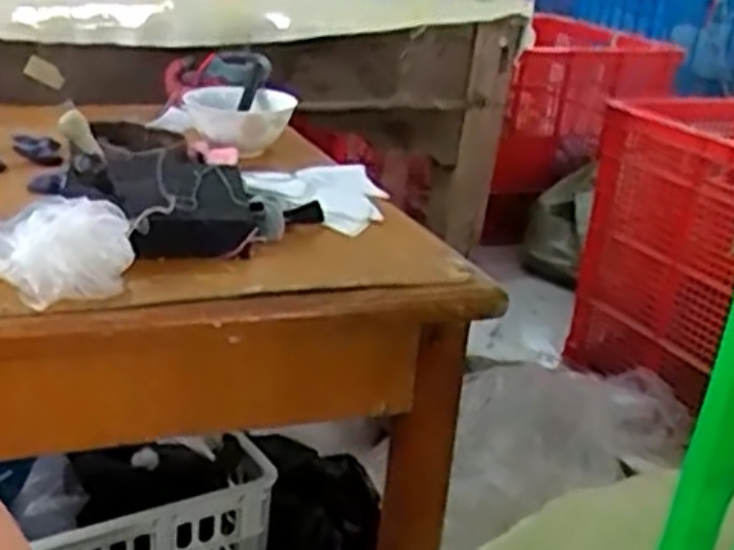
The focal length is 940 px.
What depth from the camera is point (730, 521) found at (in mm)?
860

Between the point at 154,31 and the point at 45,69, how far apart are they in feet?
0.52

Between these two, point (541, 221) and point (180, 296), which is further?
point (541, 221)

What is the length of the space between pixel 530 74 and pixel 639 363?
1.25 meters

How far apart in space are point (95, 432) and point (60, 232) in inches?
5.82

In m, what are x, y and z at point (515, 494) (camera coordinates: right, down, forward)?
(0.207, 0.307, 1.326)

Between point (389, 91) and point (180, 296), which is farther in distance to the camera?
point (389, 91)

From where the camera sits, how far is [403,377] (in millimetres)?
739

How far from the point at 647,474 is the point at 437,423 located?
2.601 feet

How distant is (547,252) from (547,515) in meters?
1.03

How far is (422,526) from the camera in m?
0.84

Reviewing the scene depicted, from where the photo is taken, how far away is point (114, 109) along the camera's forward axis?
115.7cm

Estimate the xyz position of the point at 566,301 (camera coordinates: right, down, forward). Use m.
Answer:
(0.466, 0.061, 2.237)

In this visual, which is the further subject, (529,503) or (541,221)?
(541,221)

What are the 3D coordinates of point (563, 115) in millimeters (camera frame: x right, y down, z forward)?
(536, -437, 2611)

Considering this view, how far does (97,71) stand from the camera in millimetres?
1194

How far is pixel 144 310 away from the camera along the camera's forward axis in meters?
0.65

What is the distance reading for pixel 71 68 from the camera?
1.20 m

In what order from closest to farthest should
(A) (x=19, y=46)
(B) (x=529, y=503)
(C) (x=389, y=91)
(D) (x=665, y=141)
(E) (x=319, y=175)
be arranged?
(E) (x=319, y=175)
(A) (x=19, y=46)
(B) (x=529, y=503)
(C) (x=389, y=91)
(D) (x=665, y=141)

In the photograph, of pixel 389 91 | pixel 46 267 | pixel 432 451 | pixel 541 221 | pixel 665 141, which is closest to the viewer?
pixel 46 267

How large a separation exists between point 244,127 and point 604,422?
774 millimetres

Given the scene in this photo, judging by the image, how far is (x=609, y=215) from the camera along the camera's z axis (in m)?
1.78

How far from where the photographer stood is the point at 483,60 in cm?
149.0
